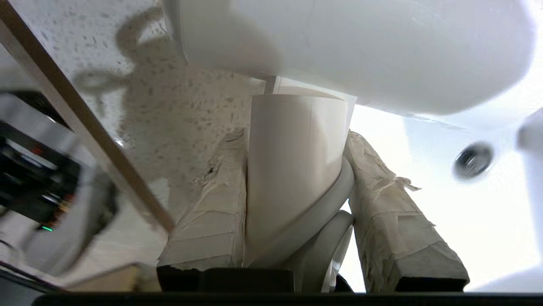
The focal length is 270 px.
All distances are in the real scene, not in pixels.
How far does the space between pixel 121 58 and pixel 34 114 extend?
2.408 feet

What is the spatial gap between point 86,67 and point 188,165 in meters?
0.093

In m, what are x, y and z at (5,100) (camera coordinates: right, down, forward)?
(-0.664, -0.133, 0.671)

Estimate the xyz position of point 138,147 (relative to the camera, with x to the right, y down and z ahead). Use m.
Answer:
(-0.101, -0.005, 0.204)

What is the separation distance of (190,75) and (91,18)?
0.066 m

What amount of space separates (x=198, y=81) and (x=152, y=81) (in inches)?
1.21

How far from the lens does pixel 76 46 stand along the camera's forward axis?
0.565 feet

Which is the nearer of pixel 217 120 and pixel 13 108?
pixel 217 120

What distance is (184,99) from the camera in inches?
7.55

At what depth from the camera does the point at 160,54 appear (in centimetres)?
17.8

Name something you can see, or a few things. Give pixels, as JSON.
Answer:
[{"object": "barrel", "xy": [340, 47]}, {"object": "sink drain", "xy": [471, 159]}]

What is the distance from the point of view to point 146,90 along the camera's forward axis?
0.187 m

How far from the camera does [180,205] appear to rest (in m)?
0.227

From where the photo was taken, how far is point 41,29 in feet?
0.547

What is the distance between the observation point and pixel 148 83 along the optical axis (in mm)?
185

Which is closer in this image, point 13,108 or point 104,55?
point 104,55

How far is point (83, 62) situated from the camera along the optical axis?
17.6 centimetres
